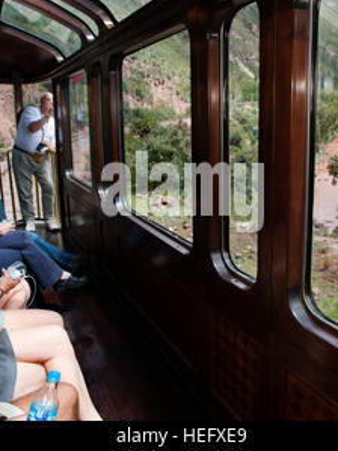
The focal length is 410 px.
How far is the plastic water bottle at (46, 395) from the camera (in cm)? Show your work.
Edge pixels: (56, 370), (39, 420)
Physical size: about 17.8 cm
Size in pixels = sqrt((56 - 39)^2 + (420 - 370)^2) = 53 px
Depth = focal length * physical size / size in pixels = 410 * 17.8 / 53 = 137.7 cm
